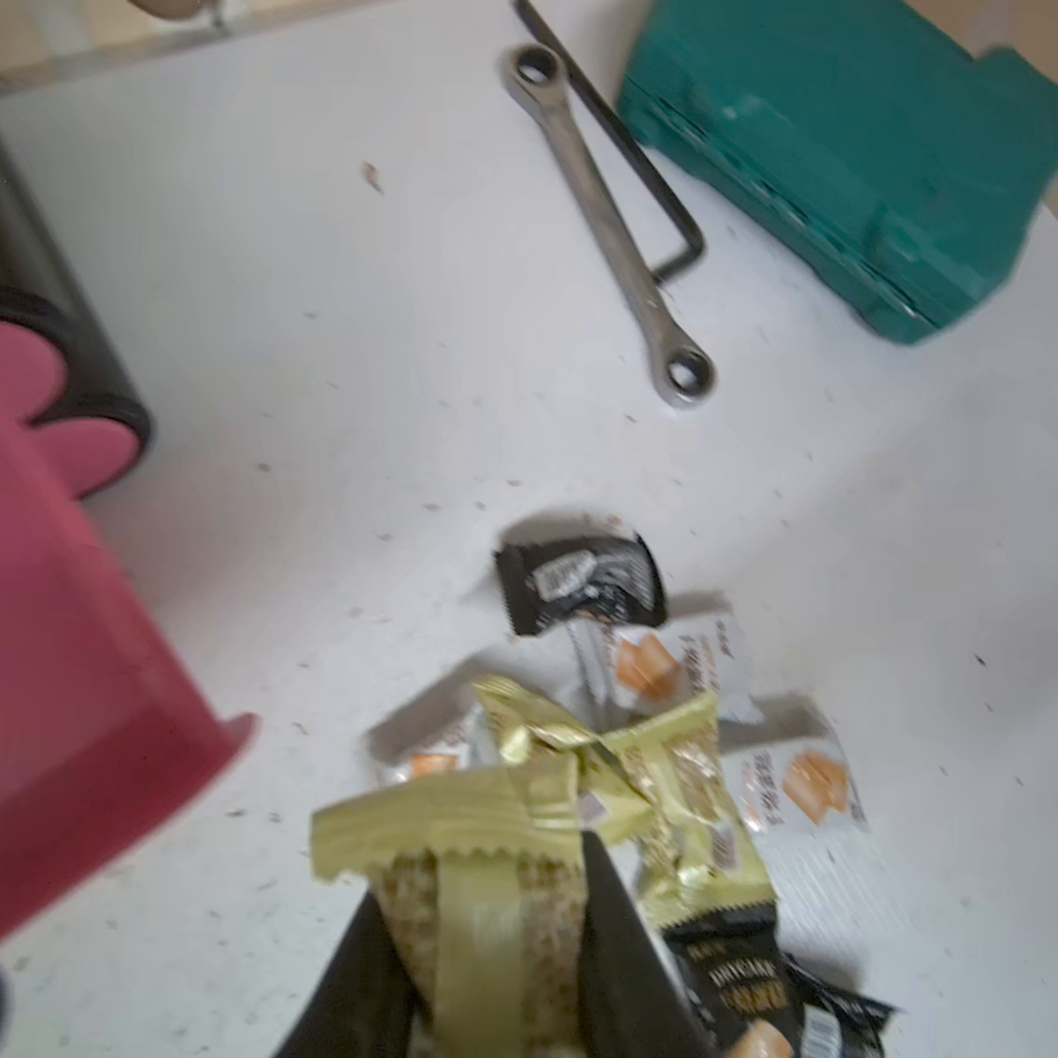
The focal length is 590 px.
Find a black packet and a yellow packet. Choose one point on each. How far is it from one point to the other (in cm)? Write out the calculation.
Black packet: at (596, 578), depth ≈ 26.6 cm
Yellow packet: at (702, 868), depth ≈ 25.0 cm
Difference in the image plane ≈ 12.1 cm
Depth difference = 26.6 − 25.0 = 1.6 cm
Distance = √(difference in the image plane² + depth difference²) = √(12.1² + 1.6²) = 12.2 cm
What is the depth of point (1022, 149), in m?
0.338
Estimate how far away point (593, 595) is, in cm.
26.8
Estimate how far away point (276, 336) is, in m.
0.290
